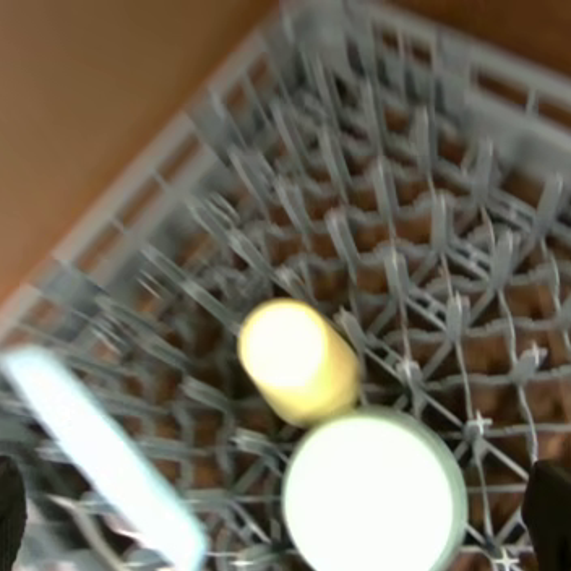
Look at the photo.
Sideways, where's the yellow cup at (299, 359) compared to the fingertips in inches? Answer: 0.6 in to the right
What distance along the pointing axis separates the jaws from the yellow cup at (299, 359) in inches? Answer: 8.1 in
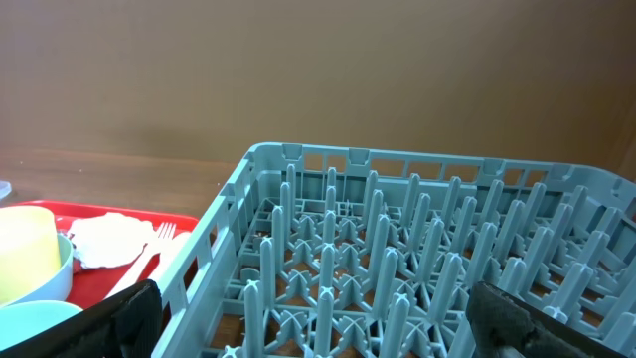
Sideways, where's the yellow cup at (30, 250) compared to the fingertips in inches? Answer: 9.6 in to the left
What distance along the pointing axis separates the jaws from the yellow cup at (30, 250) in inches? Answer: 5.8 in
